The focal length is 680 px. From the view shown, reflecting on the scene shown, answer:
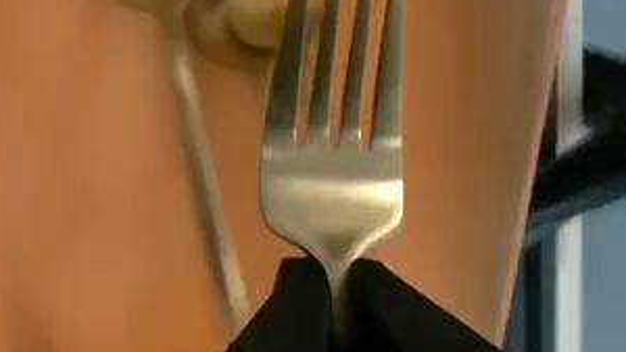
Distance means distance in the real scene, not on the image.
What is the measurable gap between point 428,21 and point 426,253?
0.069 meters

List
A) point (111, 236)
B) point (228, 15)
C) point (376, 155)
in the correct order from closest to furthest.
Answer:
point (376, 155) < point (228, 15) < point (111, 236)

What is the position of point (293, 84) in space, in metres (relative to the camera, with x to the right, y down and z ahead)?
(-0.003, -0.015, 0.109)

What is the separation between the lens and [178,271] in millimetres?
201

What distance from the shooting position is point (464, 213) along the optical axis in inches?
8.04

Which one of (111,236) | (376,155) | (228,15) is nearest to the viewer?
(376,155)

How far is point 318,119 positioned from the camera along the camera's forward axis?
10.8 cm

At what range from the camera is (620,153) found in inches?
7.71

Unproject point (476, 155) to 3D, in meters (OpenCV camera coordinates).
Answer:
(0.048, -0.006, 0.202)

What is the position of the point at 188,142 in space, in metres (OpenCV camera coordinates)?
(-0.035, -0.009, 0.188)

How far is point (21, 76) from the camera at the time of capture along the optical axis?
17.0cm

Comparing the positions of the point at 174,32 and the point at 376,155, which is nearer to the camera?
the point at 376,155

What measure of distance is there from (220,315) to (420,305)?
13.0cm

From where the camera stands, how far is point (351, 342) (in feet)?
0.320

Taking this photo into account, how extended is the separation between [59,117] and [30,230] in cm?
3.3

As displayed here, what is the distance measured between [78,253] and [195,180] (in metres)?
0.039

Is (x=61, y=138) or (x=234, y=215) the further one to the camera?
(x=234, y=215)

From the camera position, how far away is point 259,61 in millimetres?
178

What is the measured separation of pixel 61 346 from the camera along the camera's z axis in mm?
200

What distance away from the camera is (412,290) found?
0.311ft

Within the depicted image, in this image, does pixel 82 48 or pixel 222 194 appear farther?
pixel 222 194
